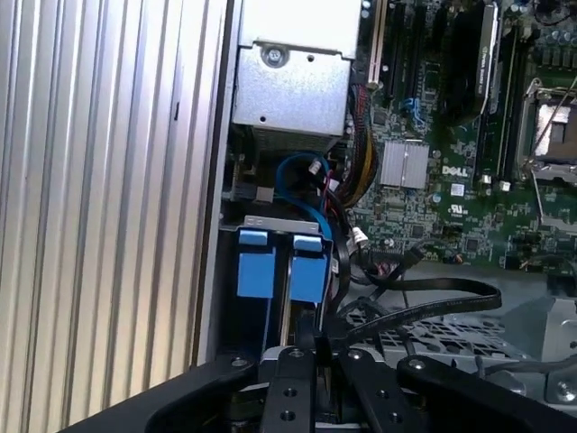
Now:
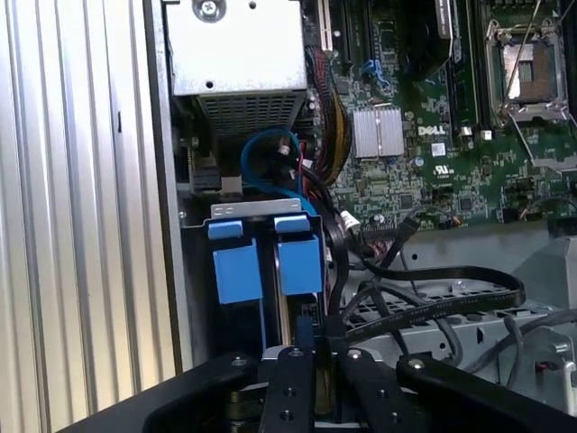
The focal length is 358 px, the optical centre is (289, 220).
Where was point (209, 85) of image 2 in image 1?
[262, 119]
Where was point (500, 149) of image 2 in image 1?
[516, 200]
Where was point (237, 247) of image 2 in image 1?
[260, 253]
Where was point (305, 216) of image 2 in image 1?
[319, 239]
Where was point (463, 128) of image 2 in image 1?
[484, 176]
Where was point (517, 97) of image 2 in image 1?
[544, 155]
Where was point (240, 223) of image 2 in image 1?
[265, 234]
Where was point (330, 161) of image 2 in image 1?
[353, 189]
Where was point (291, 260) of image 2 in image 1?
[301, 272]
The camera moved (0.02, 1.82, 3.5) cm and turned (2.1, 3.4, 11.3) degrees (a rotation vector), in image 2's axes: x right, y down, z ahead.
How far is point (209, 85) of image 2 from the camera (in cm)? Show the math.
Same point in image 1: (262, 119)
Lens distortion: small
Corrected for the turn = (262, 119) rotated by (-2.1, -3.4, -11.3) degrees = (223, 142)
Disparity in y = 142 − 85 = 57 px
Pixels from centre = 142 − 220 = -78 px
Depth = (focal length × move down − pixels from centre × move ahead) ÷ disparity = (358 × 1.82 − (-78) × 3.5) ÷ 57 = (651.56 − (-273)) ÷ 57 = 924.56 ÷ 57 = 16.2 cm
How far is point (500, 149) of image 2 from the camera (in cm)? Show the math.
Same point in image 1: (516, 200)
Lens distortion: small
Corrected for the turn = (516, 200) rotated by (-2.1, -3.4, -11.3) degrees = (480, 173)
Disparity in y = 173 − 149 = 24 px
Pixels from centre = 173 − 220 = -47 px
Depth = (focal length × move down − pixels from centre × move ahead) ÷ disparity = (358 × 1.82 − (-47) × 3.5) ÷ 24 = (651.56 − (-164.5)) ÷ 24 = 816.06 ÷ 24 = 34.0 cm
